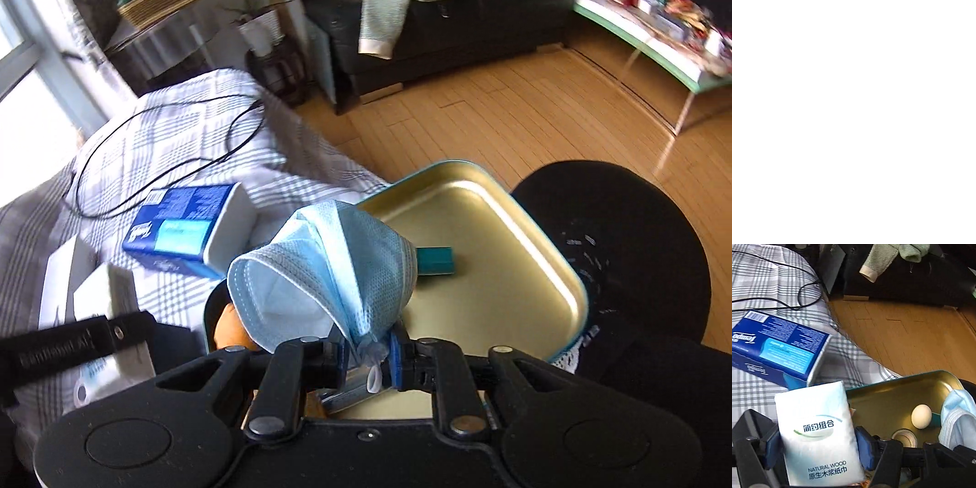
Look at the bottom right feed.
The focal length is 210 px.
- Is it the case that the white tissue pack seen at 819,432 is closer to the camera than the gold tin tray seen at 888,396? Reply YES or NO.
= YES
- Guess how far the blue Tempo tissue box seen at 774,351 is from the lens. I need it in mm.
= 285
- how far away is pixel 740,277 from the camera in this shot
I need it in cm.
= 46.4
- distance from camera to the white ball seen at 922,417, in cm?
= 30.5
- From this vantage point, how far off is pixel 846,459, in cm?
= 11.8
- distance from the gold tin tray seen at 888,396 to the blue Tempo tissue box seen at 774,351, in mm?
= 198
